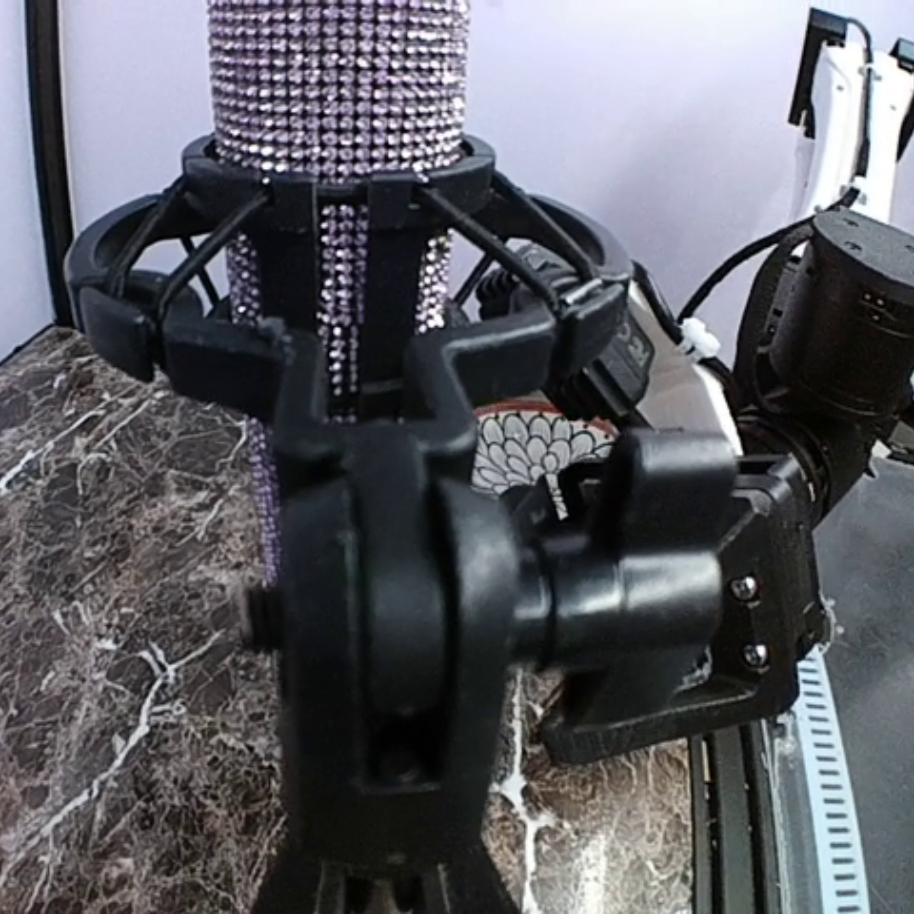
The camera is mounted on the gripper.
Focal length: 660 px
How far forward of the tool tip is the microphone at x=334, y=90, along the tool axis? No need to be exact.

32 mm

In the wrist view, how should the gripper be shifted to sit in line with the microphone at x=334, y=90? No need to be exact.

7 mm left / 101 mm up

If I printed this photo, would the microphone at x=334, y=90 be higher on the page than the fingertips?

yes

